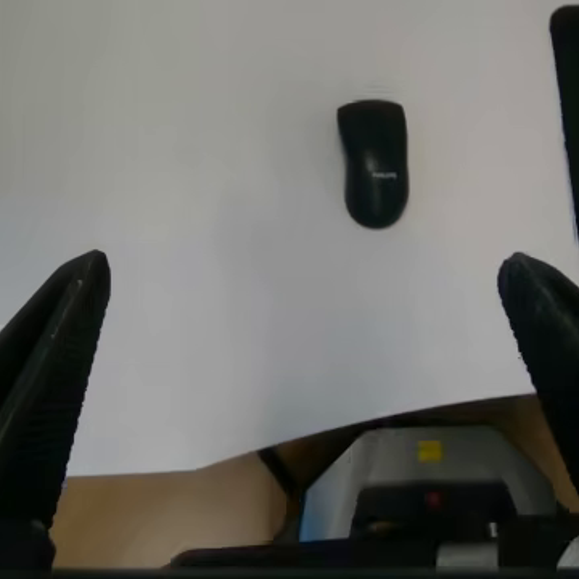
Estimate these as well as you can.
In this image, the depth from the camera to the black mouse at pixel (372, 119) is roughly 44cm.
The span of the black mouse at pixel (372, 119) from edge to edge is 5cm.
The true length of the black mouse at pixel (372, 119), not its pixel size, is 11cm.
